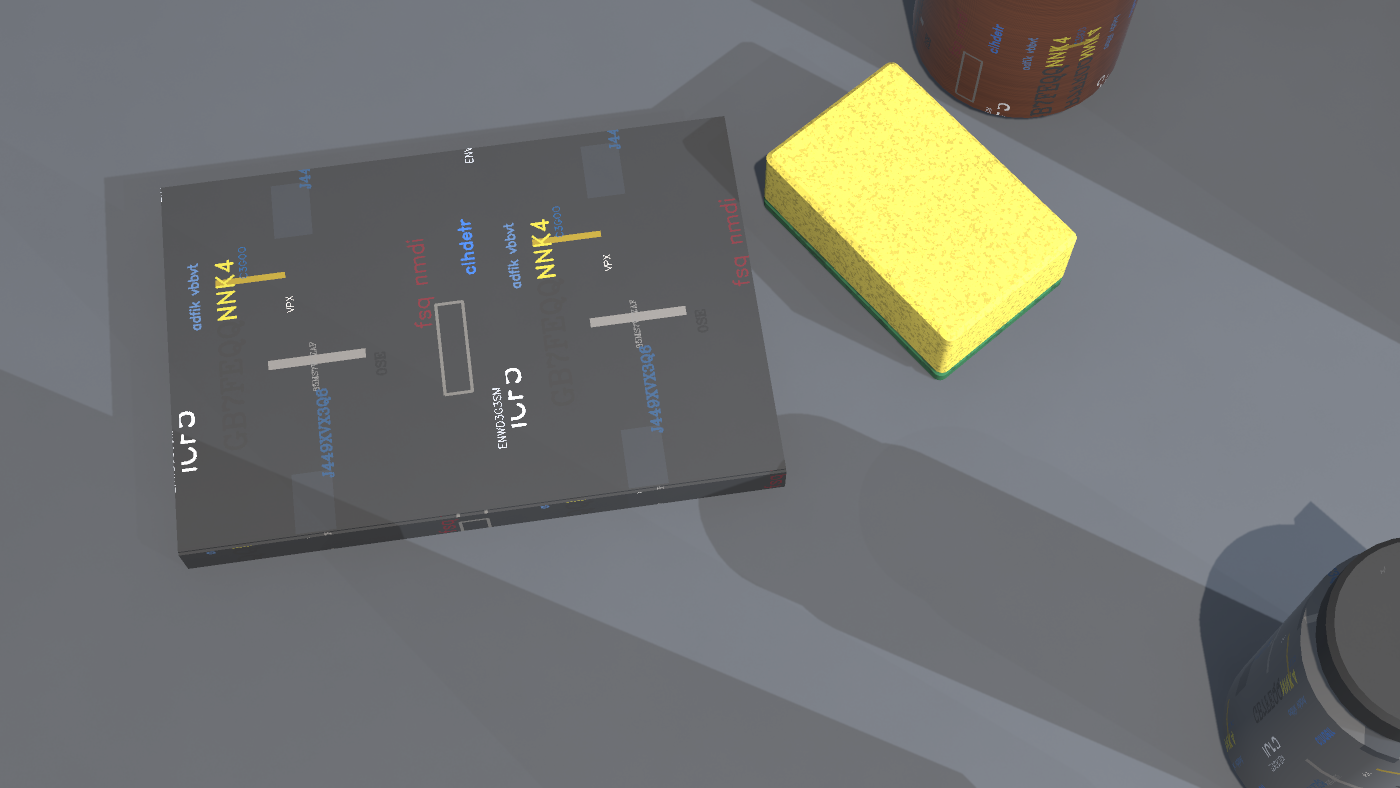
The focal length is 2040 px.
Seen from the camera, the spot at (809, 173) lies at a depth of 77.1 cm.
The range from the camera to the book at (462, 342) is 76.8 cm.
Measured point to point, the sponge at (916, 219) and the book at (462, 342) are 17.7 cm apart.
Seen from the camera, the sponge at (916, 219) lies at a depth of 76.3 cm.
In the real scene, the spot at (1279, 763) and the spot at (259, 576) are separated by 36.5 cm, point to point.
